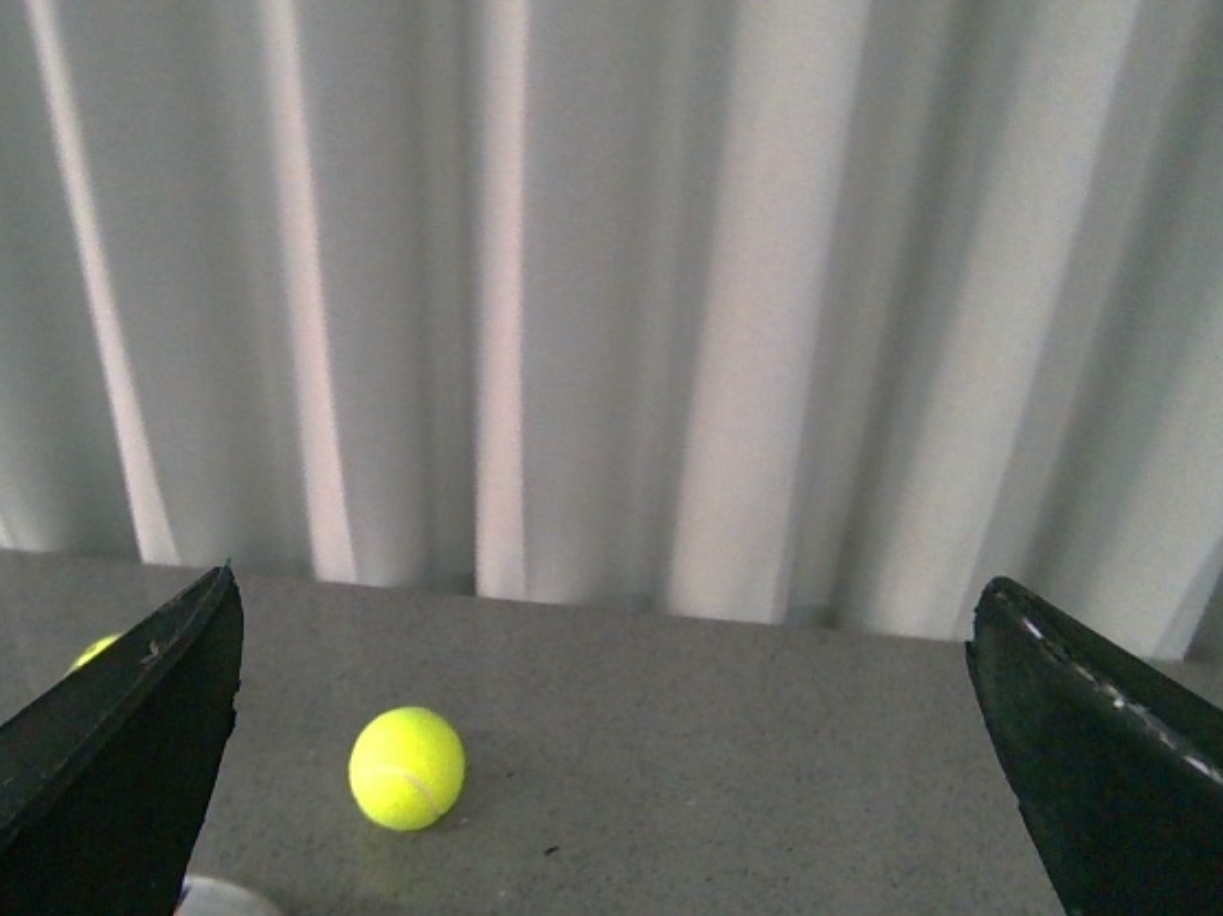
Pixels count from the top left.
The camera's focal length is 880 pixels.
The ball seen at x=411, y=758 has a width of 6.6 centimeters.
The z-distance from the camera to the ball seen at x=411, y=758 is 49.7 centimeters.
